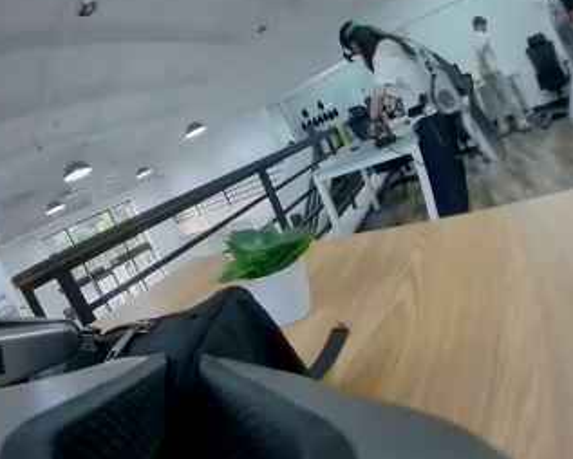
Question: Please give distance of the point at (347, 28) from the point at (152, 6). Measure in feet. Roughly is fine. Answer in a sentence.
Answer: Between the point at (347, 28) and the point at (152, 6), the distance is 10 feet.

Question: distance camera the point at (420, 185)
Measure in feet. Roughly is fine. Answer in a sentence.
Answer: The z-distance from the camera to the point at (420, 185) is 11 feet.

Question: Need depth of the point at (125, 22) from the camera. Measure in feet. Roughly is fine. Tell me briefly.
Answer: The depth at the point at (125, 22) is 9 feet.

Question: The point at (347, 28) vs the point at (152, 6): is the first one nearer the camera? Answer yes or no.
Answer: yes

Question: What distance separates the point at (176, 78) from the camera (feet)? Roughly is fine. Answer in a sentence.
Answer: The range from the camera to the point at (176, 78) is 17 feet.

